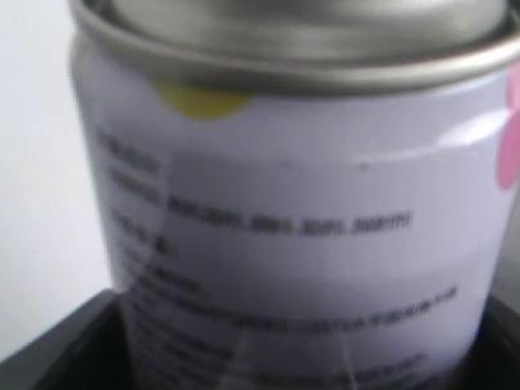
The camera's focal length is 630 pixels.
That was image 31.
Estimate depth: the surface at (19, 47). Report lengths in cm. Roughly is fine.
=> 19
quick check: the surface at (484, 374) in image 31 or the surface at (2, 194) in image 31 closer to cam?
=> surface at (484, 374) in image 31
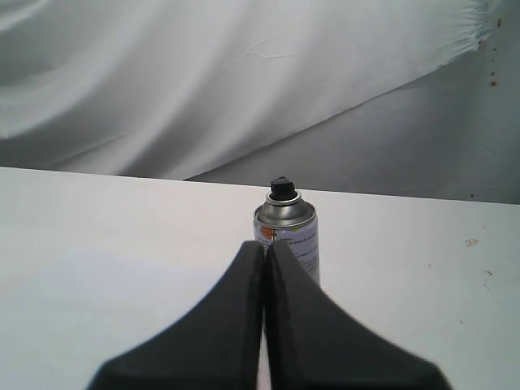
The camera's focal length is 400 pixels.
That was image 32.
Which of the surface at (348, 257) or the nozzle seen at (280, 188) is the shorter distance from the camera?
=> nozzle seen at (280, 188)
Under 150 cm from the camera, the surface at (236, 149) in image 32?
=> yes
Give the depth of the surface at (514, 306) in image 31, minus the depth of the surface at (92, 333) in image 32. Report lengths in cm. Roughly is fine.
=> 50
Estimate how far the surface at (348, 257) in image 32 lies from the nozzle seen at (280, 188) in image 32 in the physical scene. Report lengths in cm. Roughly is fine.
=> 22
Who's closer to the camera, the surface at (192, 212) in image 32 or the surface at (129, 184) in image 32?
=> surface at (192, 212) in image 32
